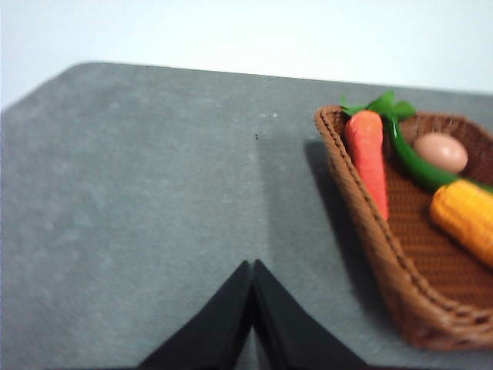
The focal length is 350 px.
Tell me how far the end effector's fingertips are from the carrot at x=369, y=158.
Around 10 inches
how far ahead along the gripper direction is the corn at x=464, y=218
Around 6 inches
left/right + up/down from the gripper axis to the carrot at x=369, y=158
5 inches to the right, then 1 inch down
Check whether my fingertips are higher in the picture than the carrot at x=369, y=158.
No
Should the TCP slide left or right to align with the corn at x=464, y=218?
Right
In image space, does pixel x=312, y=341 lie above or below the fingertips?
Below
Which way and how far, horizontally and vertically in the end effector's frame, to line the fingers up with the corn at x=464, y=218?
7 inches to the right / 2 inches down
